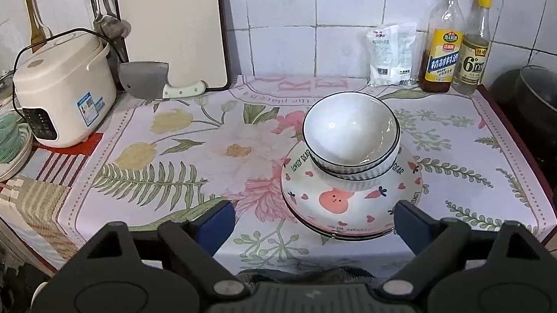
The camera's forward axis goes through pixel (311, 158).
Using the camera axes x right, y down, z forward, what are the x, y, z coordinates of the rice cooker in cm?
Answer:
-51.1, -10.5, 43.0
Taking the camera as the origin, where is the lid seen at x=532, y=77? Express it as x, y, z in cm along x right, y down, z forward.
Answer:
55.4, -15.2, 55.3
